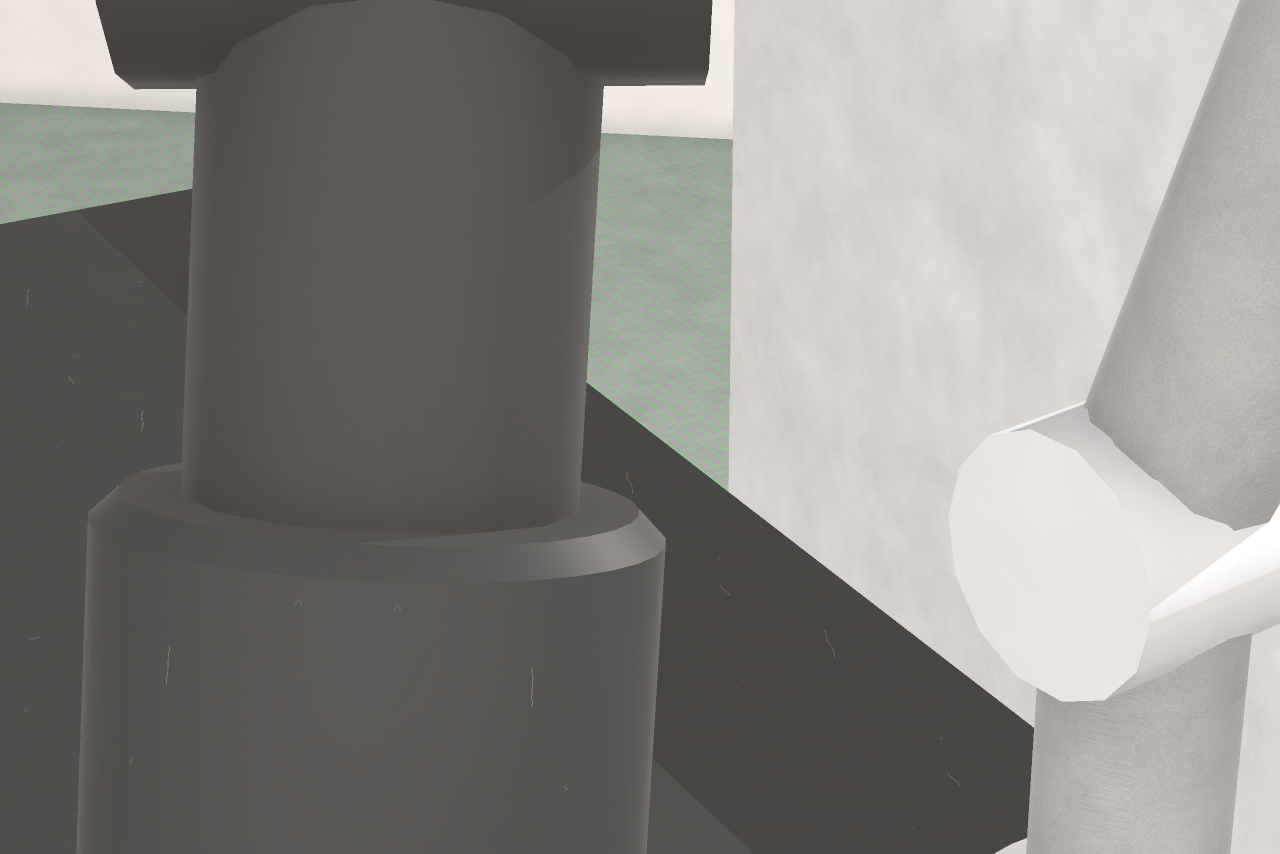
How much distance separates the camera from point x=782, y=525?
1.91m
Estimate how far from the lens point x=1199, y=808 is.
0.92m
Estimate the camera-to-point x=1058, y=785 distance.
0.93m
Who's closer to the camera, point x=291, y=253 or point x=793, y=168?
Point x=291, y=253
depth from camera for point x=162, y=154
3.74m
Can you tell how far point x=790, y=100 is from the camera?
1.79m
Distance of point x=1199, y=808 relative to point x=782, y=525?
0.99m
